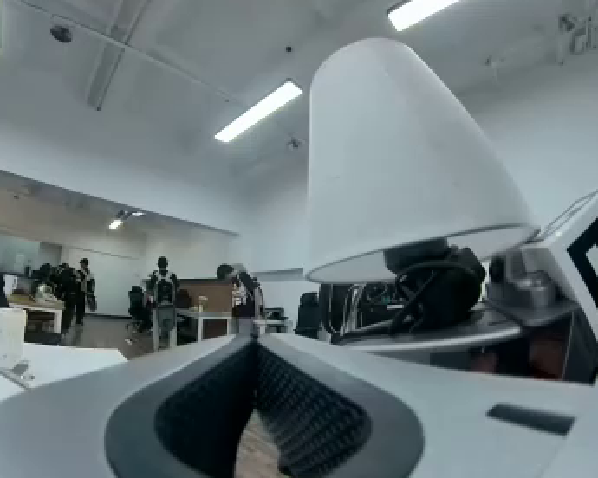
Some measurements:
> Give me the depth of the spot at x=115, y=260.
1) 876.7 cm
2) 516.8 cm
2)
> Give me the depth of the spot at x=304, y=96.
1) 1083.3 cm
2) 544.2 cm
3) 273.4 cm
3)
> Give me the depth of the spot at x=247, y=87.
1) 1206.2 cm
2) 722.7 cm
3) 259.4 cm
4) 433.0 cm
3)
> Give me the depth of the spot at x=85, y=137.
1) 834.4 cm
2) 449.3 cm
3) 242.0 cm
3)
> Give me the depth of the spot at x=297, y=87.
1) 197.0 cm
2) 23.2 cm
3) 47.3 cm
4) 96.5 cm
1)
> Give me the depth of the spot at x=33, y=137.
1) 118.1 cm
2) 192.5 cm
2)
